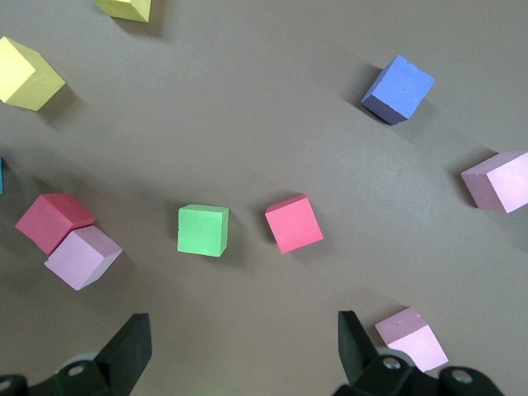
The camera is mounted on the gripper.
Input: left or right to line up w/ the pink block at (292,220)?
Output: Right
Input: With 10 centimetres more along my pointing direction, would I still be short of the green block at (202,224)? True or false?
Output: True
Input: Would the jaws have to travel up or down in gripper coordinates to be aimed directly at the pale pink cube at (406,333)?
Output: Down
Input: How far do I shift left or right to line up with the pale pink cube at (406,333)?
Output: 20.4 centimetres to the right
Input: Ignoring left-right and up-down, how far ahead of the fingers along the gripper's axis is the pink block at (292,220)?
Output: 25.8 centimetres
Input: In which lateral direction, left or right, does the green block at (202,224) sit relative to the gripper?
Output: Left
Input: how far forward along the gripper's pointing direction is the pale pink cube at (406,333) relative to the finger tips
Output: 24.8 centimetres
